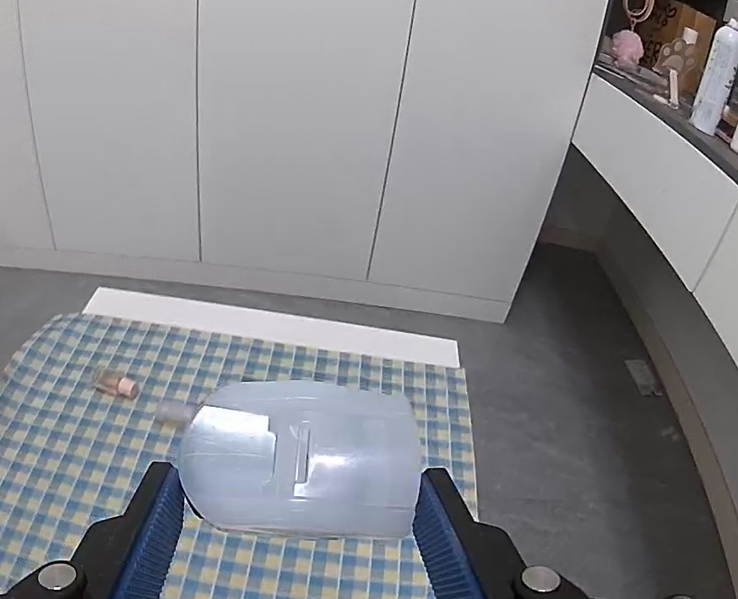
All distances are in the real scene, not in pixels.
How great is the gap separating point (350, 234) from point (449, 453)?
2.856 feet

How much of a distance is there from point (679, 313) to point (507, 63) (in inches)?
38.50

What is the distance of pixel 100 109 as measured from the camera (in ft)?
3.668

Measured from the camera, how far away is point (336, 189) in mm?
1297

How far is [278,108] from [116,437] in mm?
877

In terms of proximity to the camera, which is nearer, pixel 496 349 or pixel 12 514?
pixel 12 514

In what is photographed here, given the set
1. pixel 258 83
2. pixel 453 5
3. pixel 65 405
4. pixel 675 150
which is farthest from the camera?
pixel 258 83

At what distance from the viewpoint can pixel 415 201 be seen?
4.324 ft

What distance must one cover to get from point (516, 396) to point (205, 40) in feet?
3.844

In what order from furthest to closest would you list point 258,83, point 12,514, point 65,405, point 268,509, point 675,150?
point 258,83 > point 675,150 > point 65,405 > point 12,514 > point 268,509

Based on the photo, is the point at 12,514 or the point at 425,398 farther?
the point at 425,398

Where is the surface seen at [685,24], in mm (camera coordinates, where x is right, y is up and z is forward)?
(977, 835, 1193)

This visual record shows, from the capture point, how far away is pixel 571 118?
116.6 centimetres

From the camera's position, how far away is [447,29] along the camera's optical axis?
104.5 cm

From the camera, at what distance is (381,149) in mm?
1231

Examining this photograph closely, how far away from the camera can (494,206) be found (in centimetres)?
132.5

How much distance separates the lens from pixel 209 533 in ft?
1.525

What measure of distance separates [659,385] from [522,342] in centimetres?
50.6

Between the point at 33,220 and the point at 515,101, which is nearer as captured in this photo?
the point at 515,101

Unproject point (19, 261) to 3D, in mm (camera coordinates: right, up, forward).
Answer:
(-1100, 146, 1393)

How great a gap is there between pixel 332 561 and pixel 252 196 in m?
1.019

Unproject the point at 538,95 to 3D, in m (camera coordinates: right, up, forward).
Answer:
(0.413, 0.486, 1.135)

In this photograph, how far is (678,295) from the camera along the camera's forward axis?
59.53 inches
